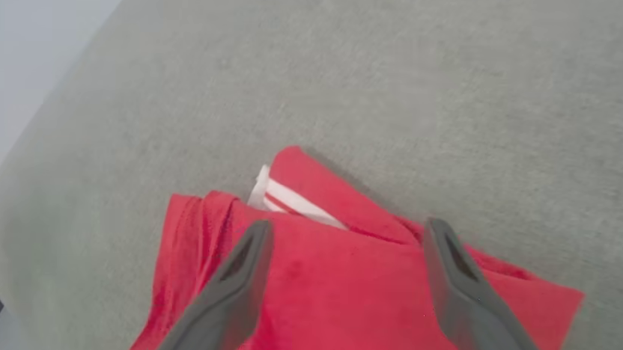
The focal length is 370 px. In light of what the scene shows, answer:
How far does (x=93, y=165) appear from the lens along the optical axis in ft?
1.35

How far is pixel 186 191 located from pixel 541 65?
0.975 feet

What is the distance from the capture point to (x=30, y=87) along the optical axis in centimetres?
71.6

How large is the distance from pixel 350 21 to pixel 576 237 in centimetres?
25.0

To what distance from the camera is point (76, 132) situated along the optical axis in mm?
454

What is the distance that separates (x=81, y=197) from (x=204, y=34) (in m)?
0.22

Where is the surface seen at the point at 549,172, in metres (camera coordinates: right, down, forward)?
(0.140, -0.001, 0.207)

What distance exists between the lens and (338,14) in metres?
0.34

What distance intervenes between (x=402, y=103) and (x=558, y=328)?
6.78 inches

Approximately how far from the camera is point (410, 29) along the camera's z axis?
0.980 ft

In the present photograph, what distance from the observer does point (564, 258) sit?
0.615 ft

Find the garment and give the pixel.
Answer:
[347,315]

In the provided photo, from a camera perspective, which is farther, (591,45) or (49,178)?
(49,178)

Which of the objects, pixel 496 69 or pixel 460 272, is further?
pixel 496 69

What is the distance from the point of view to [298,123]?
0.30m

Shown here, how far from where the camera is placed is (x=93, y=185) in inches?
15.64

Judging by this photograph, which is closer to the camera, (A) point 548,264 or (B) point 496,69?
(A) point 548,264

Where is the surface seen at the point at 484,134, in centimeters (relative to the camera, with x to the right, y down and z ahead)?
(11.3, -2.6, 23.2)
